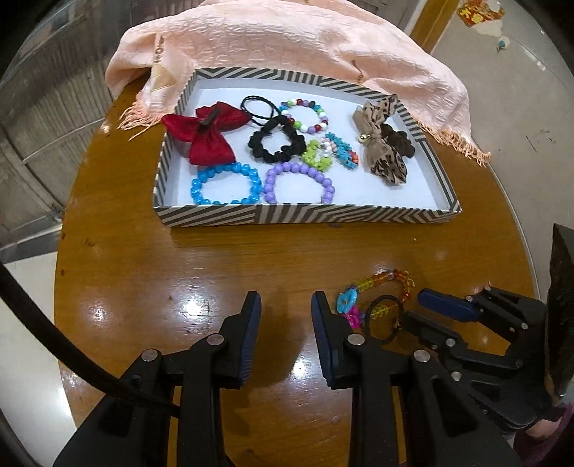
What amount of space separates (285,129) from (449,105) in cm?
36.6

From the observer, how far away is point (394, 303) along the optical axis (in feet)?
0.605

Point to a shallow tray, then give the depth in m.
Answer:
(305, 213), 0.174 m

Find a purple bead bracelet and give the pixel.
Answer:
(300,180)

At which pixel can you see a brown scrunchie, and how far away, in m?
(399,141), 0.252 m

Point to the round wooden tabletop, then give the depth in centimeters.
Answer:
[179, 265], 16.3 centimeters

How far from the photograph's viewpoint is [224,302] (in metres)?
0.160

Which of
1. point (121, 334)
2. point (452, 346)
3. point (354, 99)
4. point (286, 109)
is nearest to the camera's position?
point (452, 346)

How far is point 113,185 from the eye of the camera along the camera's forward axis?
6.91 inches

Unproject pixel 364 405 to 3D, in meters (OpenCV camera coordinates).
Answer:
(0.022, 0.046, 0.047)

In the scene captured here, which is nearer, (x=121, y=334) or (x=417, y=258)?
(x=121, y=334)

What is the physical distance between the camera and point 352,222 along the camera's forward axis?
8.28 inches

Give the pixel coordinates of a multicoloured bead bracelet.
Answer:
[308, 115]

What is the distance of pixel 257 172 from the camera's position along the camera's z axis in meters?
0.196

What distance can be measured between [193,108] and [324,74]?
241 mm

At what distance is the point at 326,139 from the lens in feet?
0.770

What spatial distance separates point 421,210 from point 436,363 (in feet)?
0.570

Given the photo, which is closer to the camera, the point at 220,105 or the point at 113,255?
the point at 113,255

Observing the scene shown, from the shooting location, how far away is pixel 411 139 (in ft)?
0.913

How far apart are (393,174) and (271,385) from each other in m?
0.245

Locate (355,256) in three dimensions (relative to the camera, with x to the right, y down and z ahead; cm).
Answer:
(6.3, 1.4, 19.6)

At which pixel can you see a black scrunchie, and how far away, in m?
(276,141), 0.227 m

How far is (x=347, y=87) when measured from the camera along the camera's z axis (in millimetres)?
270
